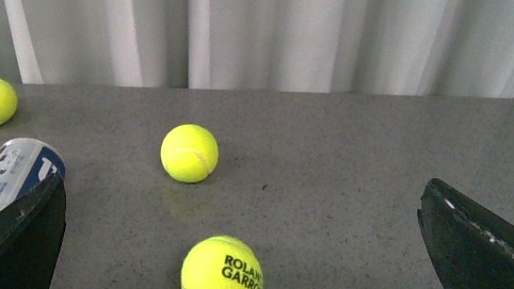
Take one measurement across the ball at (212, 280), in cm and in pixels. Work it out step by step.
True size ≈ 6.6 cm
Opposite edges: (181, 280), (262, 280)
Apparent size = 262 − 181 = 81 px
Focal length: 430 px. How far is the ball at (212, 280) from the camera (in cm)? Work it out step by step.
Depth = focal length × true size ÷ apparent size = 430 × 6.6 ÷ 81 = 35.0 cm
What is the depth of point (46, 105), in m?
0.656
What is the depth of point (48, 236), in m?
0.090
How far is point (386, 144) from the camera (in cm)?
57.5
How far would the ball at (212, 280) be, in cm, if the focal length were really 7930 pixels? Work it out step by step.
Depth = focal length × true size ÷ apparent size = 7930 × 6.6 ÷ 81 = 646.1 cm
